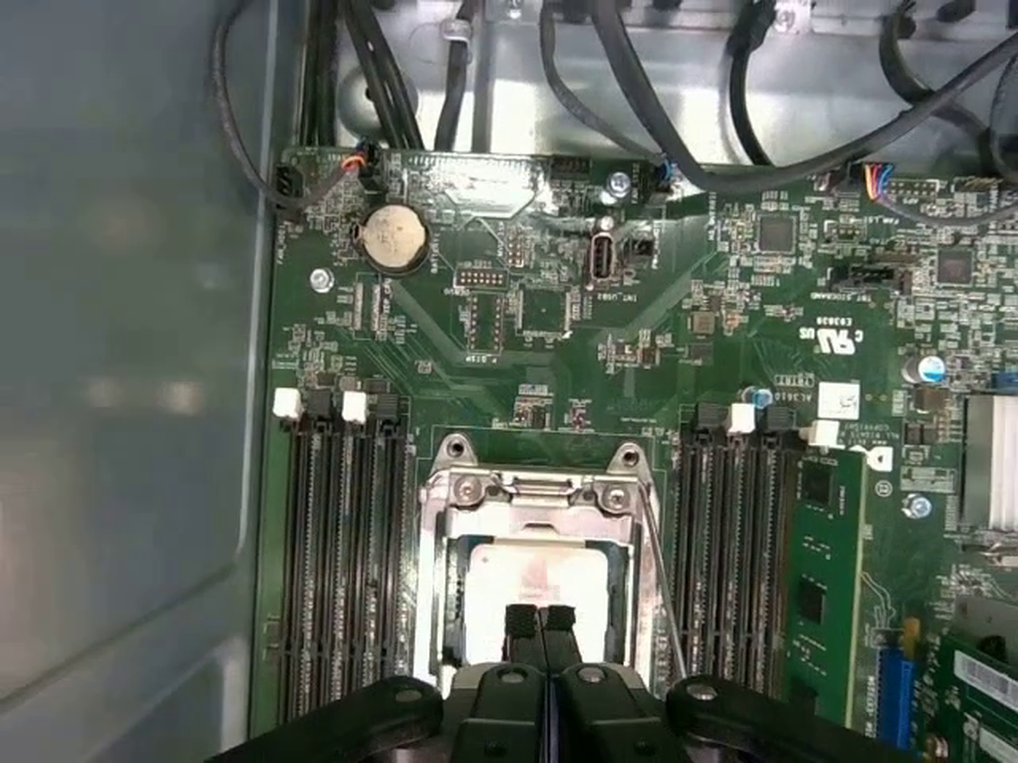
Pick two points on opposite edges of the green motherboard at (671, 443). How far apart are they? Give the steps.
Physical size ≈ 22.4 cm
Edge pixels: (266, 441), (965, 446)
Apparent size = sqrt((965 - 266)^2 + (446 - 441)^2) = 699 px
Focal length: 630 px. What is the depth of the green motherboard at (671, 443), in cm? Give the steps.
Depth = focal length * physical size / apparent size = 630 * 22.4 / 699 = 20.2 cm
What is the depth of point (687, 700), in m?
0.103
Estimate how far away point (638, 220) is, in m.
0.204
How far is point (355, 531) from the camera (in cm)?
20.1
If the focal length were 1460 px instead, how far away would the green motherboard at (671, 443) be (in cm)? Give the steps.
Depth = focal length * physical size / apparent size = 1460 * 22.4 / 699 = 46.8 cm
